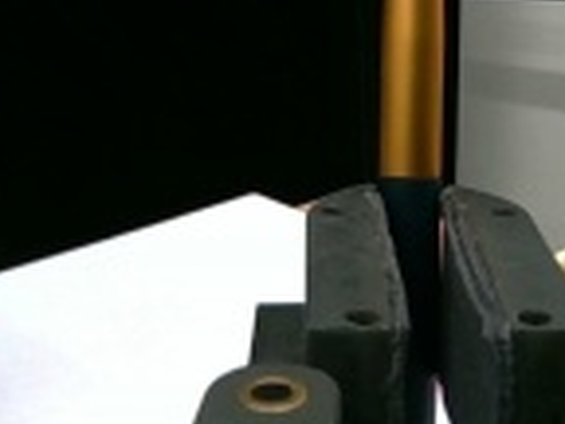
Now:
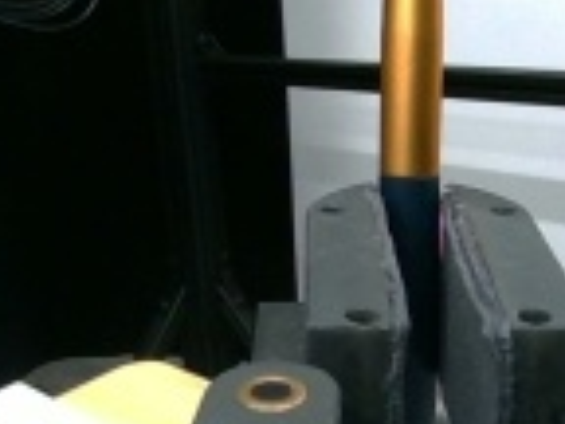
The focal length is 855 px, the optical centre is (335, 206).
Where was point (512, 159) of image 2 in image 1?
out of view
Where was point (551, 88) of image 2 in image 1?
out of view
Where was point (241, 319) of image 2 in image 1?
hidden
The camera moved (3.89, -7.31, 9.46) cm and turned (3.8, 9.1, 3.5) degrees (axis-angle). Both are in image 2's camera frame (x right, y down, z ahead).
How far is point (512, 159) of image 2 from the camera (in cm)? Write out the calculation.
Match in image 1: out of view, so can't triangulate
Estimated depth ≈ 144.7 cm
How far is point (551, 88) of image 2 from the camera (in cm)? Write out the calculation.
Match in image 1: out of view, so can't triangulate
Estimated depth ≈ 101.4 cm
